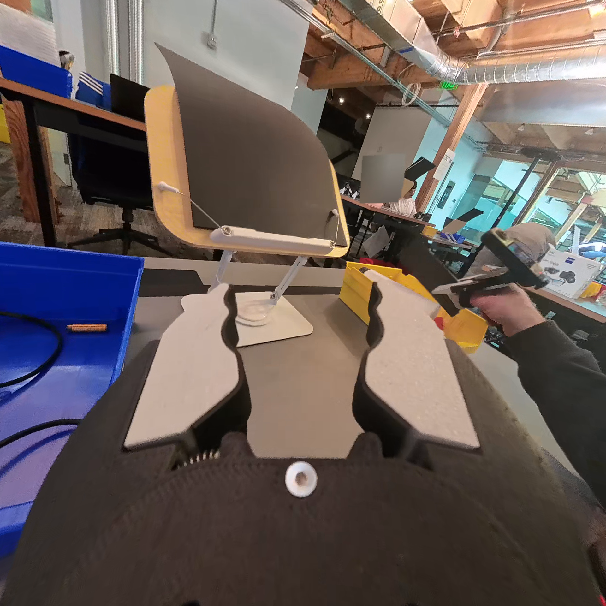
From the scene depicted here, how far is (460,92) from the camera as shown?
16.311 feet

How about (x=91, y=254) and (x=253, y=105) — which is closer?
(x=91, y=254)

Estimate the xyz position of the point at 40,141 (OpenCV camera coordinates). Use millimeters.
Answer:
(-1389, -854, 1345)

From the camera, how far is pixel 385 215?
2.660 metres

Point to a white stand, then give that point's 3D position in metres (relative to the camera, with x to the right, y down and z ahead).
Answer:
(287, 322), at (-0.031, 0.039, 0.513)

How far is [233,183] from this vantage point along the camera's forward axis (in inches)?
14.48

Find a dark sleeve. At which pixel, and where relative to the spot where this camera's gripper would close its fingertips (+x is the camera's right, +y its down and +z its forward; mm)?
(555,367), offset (380, 108, 240)

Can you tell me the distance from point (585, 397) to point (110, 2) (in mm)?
4751

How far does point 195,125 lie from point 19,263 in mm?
283

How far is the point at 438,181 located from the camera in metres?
4.241

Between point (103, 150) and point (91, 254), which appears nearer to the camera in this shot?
point (91, 254)

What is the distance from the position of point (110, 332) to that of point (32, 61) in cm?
142.0

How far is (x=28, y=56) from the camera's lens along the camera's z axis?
3.230 ft

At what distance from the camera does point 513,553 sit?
0.133ft

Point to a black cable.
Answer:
(60, 344)

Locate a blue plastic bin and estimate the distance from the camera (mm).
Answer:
(65, 295), 342 mm

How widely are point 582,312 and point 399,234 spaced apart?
225.5 centimetres

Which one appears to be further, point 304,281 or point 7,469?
point 304,281

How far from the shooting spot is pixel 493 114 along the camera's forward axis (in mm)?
3777

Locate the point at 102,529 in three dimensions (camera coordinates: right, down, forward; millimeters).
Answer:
(-36, 40, 45)

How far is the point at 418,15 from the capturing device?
299.0 centimetres
